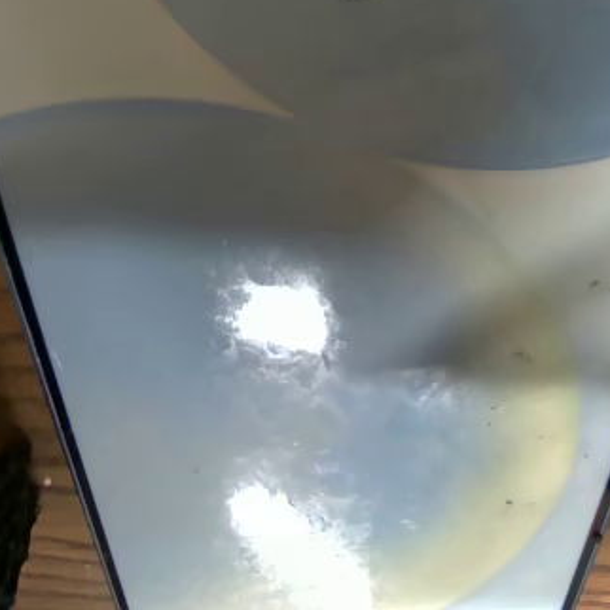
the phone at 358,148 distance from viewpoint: 7 centimetres
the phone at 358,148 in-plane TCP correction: right by 0 centimetres, up by 5 centimetres
